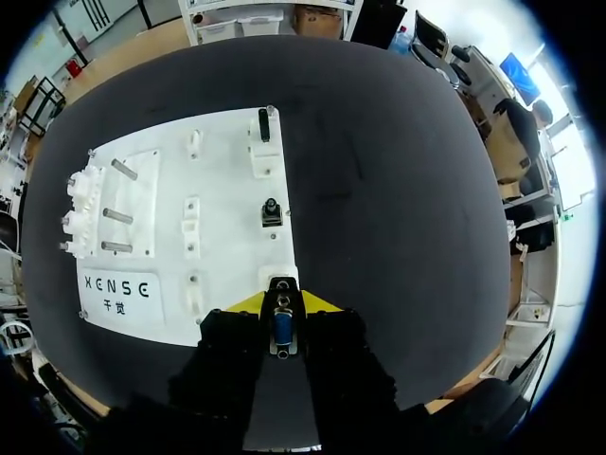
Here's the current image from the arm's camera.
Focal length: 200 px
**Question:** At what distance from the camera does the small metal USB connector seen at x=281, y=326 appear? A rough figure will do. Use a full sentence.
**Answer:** The small metal USB connector seen at x=281, y=326 lies at roughly 9 centimetres from the camera.

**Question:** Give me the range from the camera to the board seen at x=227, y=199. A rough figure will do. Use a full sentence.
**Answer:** Looking through the camera, the board seen at x=227, y=199 is about 18 centimetres away.

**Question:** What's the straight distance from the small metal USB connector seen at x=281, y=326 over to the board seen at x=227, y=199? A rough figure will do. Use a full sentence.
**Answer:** A string stretched from the small metal USB connector seen at x=281, y=326 to the board seen at x=227, y=199 would measure 13 centimetres.

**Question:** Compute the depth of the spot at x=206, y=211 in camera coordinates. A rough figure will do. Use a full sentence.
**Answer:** In this image, the depth of the spot at x=206, y=211 is roughly 18 centimetres.

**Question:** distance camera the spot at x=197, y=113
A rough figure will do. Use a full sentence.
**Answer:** From where the picture was taken, the spot at x=197, y=113 is about 21 centimetres away.

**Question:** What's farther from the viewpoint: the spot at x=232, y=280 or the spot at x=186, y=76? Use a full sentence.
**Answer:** Comparing the spot at x=232, y=280 with the spot at x=186, y=76, the object at greater depth is the spot at x=186, y=76.

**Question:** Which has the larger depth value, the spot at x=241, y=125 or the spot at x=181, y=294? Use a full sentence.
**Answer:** Between the spot at x=181, y=294 and the spot at x=241, y=125, the one that lies farther from the camera is the spot at x=241, y=125.

